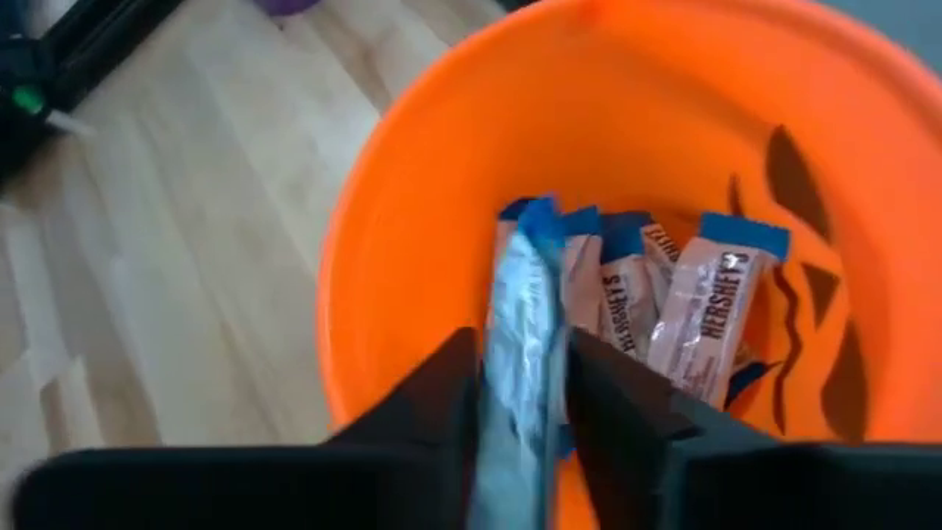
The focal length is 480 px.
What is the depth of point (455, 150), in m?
0.154
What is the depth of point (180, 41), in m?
0.383
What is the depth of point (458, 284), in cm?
18.4
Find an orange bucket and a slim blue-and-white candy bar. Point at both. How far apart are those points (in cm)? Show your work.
Orange bucket: pixel (671, 108), depth ≈ 14.8 cm
Slim blue-and-white candy bar: pixel (738, 245), depth ≈ 16.3 cm
Difference across the image ≈ 5.1 cm
Depth difference = 16.3 − 14.8 = 1.5 cm
Total distance = √(difference across the image² + depth difference²) = √(5.1² + 1.5²) = 5.3 cm
